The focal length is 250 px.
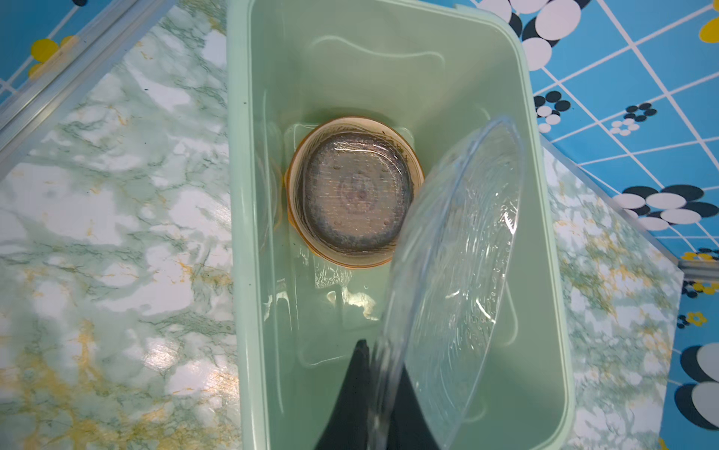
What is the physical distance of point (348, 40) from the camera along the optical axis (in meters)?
0.235

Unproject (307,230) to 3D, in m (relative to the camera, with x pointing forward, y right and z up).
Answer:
(0.296, -0.075, -0.021)

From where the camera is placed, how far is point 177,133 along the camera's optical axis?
0.308 metres

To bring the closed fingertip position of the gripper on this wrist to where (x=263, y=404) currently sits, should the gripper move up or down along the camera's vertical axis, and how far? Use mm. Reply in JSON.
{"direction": "down", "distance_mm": 54}

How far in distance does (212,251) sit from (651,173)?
0.786m

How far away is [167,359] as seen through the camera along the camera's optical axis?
284 mm

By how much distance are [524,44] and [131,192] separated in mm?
592

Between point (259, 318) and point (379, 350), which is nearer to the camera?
point (379, 350)

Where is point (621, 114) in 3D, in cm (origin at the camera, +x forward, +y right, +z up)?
(43.6, 43.5, 15.6)

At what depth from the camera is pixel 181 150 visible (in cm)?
30.7

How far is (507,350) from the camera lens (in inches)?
10.25

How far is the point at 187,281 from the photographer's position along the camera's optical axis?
11.67 inches

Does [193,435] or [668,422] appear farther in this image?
[668,422]

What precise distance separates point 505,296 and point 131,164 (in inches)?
17.28

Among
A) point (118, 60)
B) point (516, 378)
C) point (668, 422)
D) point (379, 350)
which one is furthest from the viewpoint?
point (668, 422)

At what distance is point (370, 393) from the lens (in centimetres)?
7.0

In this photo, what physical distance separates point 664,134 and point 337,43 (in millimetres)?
569

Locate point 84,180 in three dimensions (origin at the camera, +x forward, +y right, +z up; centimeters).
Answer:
(27.6, -31.7, 3.2)

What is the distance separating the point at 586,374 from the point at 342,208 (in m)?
0.567

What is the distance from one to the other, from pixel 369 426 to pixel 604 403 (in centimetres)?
69.6

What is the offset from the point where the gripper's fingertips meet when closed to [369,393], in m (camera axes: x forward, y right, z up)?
(-0.025, -0.001, 0.003)

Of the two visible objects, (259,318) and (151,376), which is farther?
(151,376)

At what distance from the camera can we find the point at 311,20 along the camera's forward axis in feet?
0.690

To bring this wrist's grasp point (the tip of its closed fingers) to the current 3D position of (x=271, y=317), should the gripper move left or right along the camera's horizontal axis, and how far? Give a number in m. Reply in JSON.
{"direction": "left", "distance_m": 0.066}

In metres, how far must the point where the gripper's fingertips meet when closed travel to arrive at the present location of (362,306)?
0.277

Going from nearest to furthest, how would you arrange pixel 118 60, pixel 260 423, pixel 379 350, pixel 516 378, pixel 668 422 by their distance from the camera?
pixel 379 350 < pixel 260 423 < pixel 516 378 < pixel 118 60 < pixel 668 422

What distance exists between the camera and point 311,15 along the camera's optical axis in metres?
0.207
